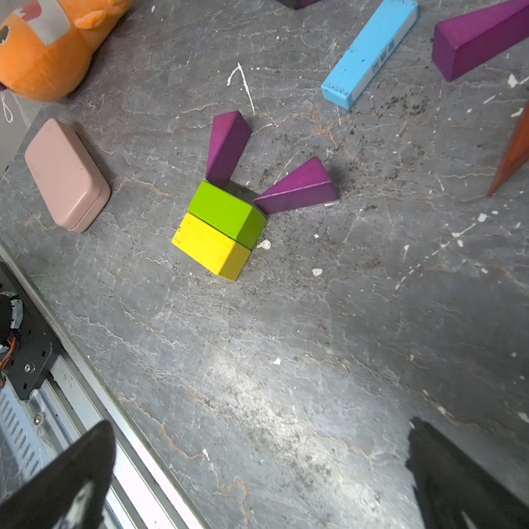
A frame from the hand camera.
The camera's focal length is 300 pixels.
the yellow brick located at x=222, y=256 lateral side = left
jaw tip to the green brick located at x=231, y=215 distance (centimeters) = 17.3
the yellow brick located at x=222, y=256 depth from viewpoint (centimeters) = 23.6
